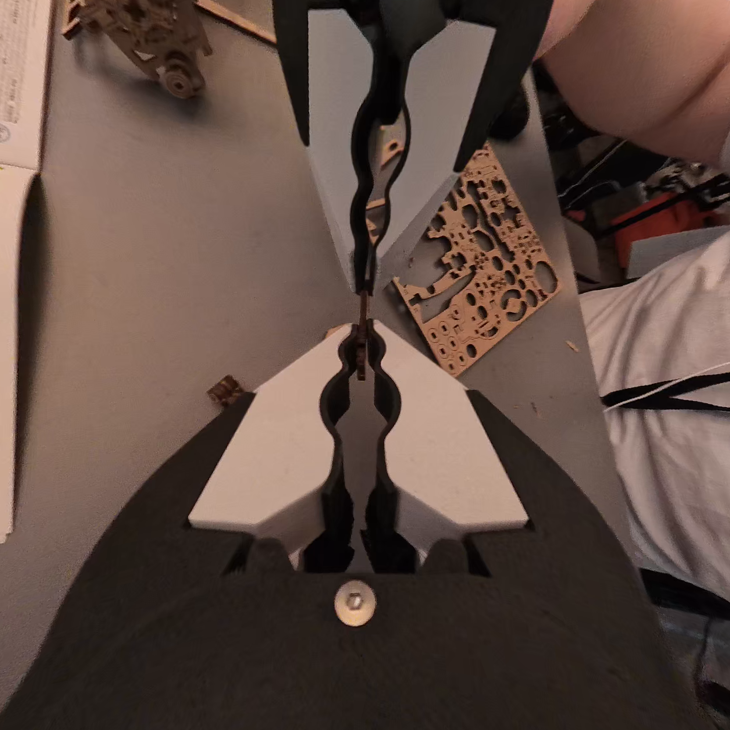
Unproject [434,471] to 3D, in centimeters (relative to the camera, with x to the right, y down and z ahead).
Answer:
(1.4, 2.2, 7.4)

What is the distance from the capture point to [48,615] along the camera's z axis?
127 mm

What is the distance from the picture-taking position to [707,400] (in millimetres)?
289

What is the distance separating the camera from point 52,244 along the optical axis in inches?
5.87

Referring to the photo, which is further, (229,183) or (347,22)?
(229,183)

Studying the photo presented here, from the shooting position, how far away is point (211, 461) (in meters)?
0.077

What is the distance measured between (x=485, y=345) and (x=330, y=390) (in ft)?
0.617

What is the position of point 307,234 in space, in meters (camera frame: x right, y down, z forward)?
(-0.035, -0.078, 0.210)

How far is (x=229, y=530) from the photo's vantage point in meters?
0.065

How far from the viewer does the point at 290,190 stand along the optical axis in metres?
0.211

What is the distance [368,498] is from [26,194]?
0.202 m

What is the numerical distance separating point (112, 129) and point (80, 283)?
0.270 ft

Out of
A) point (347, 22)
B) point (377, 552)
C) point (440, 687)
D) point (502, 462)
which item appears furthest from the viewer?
point (377, 552)

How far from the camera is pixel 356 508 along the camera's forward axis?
189 millimetres

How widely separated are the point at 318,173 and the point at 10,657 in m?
0.202

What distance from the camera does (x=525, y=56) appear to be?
10.8 cm

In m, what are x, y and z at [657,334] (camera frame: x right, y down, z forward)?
(0.272, -0.029, 0.327)

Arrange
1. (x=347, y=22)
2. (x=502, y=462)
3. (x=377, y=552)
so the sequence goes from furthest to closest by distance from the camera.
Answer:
1. (x=377, y=552)
2. (x=347, y=22)
3. (x=502, y=462)

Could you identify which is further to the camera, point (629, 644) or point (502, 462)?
point (502, 462)

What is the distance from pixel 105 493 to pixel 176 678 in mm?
125

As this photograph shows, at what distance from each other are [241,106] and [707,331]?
1.284ft

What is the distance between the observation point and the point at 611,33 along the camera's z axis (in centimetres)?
23.1
